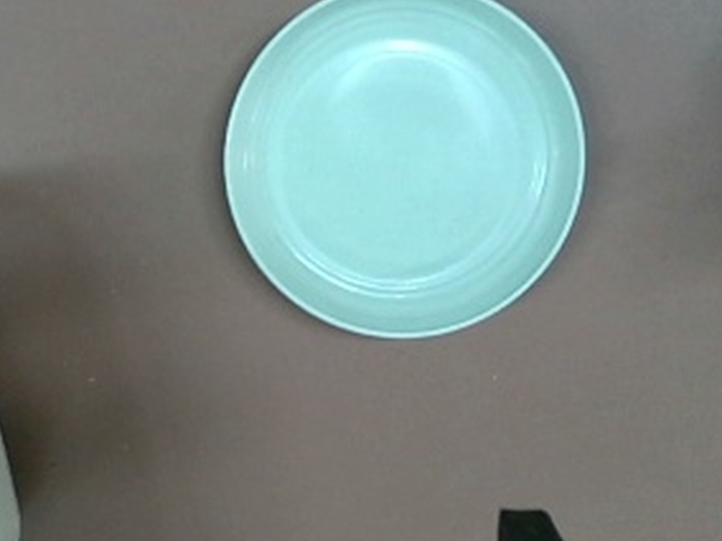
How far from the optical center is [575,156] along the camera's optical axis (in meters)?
0.559

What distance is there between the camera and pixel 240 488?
1.966ft

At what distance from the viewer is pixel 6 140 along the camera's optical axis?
1.783 feet

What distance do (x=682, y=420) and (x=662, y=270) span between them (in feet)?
0.302

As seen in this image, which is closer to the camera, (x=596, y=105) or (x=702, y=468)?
(x=596, y=105)

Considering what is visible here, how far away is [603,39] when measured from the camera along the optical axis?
1.851 feet

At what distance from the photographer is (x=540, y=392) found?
0.604 metres

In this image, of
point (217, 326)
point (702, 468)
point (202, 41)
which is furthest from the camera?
point (702, 468)

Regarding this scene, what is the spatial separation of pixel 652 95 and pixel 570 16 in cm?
6.6

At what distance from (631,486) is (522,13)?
28.9 centimetres

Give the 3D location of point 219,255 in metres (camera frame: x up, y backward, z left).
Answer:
(0.009, -0.569, 0.082)

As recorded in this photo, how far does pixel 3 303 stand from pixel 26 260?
2.9cm

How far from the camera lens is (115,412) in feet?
1.911

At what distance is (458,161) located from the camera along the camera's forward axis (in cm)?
56.3

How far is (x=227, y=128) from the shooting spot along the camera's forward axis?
0.554 metres

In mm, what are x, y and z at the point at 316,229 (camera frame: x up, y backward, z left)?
(24, -561, 26)

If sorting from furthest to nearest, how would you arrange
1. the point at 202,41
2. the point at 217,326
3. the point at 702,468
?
the point at 702,468
the point at 217,326
the point at 202,41

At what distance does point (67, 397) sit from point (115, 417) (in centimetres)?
3.1

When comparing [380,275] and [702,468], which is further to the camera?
[702,468]

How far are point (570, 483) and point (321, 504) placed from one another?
0.149 m

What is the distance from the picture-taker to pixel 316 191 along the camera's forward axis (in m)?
0.557

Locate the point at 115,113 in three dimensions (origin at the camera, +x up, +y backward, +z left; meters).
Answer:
(0.090, -0.546, 0.140)
